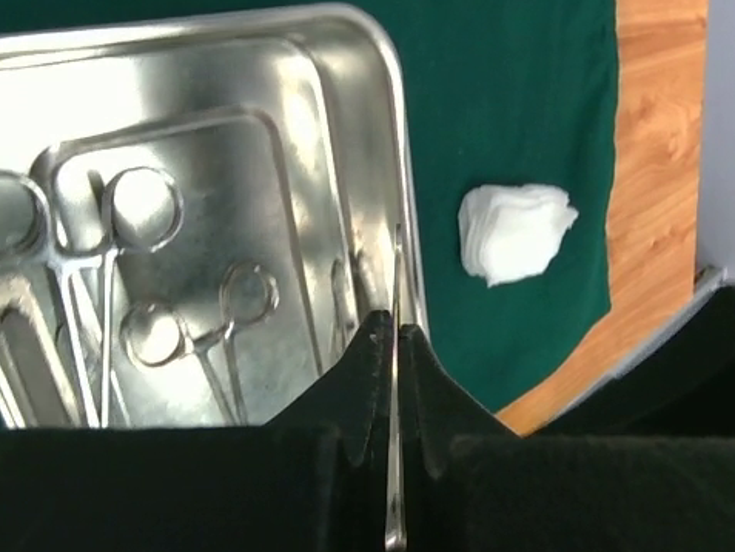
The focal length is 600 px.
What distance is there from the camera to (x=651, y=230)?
19.12 inches

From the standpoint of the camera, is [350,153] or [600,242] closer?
[350,153]

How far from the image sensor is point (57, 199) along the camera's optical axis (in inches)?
8.11

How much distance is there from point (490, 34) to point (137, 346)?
0.760 feet

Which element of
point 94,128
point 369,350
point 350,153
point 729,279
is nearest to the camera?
point 369,350

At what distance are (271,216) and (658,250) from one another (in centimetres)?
38.1

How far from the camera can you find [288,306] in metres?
0.28

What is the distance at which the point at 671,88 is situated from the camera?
45.6 centimetres

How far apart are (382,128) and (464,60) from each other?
0.310 feet

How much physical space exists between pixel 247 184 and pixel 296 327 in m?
0.07

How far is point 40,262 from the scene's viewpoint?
206 millimetres

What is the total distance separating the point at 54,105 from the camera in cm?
19.9

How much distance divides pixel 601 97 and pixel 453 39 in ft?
0.45

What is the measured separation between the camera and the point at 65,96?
200mm

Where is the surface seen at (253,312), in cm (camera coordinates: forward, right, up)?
(26.3, -4.9, -1.5)

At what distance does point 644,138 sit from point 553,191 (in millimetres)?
156

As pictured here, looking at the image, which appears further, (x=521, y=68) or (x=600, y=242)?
(x=600, y=242)

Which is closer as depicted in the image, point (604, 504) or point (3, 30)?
point (604, 504)

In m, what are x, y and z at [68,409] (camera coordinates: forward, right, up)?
(0.223, -0.108, -0.048)

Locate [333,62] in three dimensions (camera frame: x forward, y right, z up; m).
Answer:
(0.244, -0.014, 0.087)

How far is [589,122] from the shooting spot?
38.0 centimetres

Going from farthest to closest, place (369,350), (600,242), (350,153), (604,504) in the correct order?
(600,242) → (350,153) → (369,350) → (604,504)

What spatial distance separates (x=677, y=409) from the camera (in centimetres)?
14.6
